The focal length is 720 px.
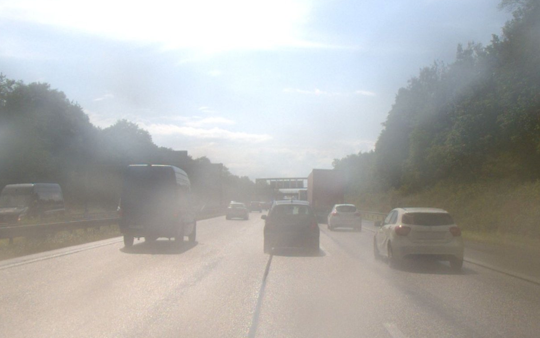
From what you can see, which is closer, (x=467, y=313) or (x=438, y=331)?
(x=438, y=331)

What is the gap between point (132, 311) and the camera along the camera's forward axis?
976 centimetres

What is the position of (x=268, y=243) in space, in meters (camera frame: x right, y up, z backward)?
(-0.04, -2.13, -21.39)

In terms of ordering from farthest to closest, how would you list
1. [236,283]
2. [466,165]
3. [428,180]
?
[428,180] > [466,165] > [236,283]

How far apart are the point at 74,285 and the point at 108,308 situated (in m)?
3.11

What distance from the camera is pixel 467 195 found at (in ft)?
164

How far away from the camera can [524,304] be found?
10.8 m

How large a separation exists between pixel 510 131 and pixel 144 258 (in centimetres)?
3889

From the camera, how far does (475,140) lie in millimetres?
55555

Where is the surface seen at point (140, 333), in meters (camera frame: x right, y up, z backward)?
(-1.51, -1.83, -8.35)

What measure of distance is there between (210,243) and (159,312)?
16.8 meters

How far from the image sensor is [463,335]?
8250 millimetres

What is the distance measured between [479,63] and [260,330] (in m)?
57.0

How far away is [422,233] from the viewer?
16.4 meters

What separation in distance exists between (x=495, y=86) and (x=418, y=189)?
78.2 feet

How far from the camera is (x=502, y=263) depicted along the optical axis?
1840cm

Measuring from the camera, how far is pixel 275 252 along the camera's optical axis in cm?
2217

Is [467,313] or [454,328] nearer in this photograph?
[454,328]

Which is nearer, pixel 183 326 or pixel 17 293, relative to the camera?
pixel 183 326

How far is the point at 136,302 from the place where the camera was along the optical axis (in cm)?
1083

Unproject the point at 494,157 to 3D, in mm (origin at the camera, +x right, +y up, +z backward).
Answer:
(18397, 916, -58122)

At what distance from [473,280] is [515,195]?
2838 cm

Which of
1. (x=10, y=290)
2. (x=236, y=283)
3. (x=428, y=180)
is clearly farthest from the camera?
(x=428, y=180)
